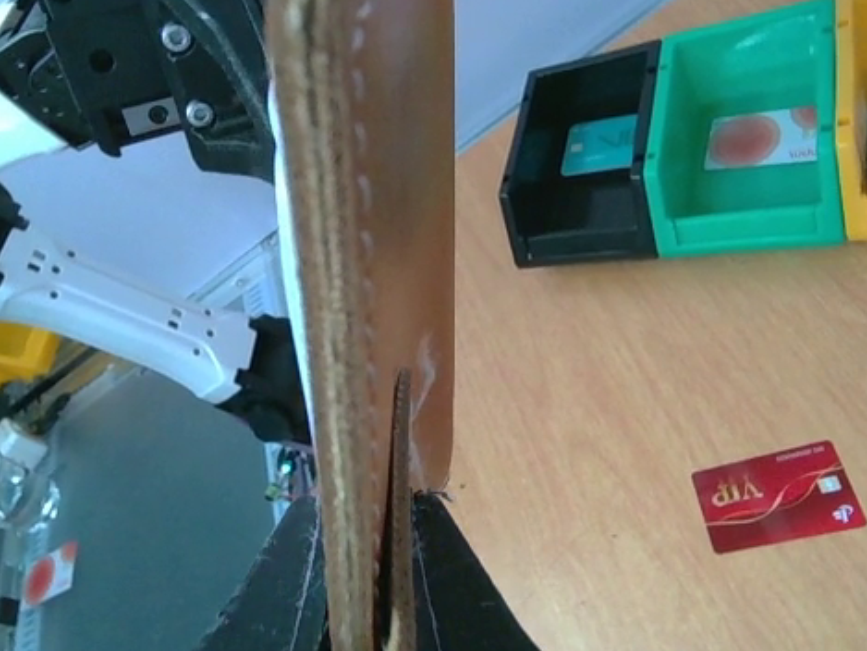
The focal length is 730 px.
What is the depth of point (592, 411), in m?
0.55
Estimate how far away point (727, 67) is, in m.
0.58
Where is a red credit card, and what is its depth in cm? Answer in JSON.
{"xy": [795, 492], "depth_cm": 44.0}
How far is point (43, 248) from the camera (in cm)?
50.1
